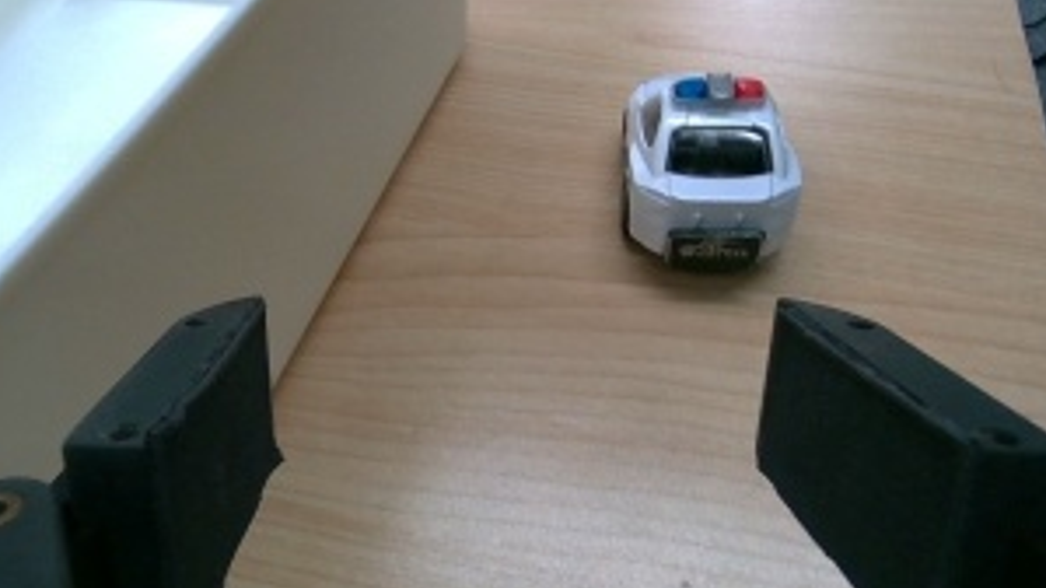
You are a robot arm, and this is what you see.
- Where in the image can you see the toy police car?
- (711,162)
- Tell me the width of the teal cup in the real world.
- not in this picture
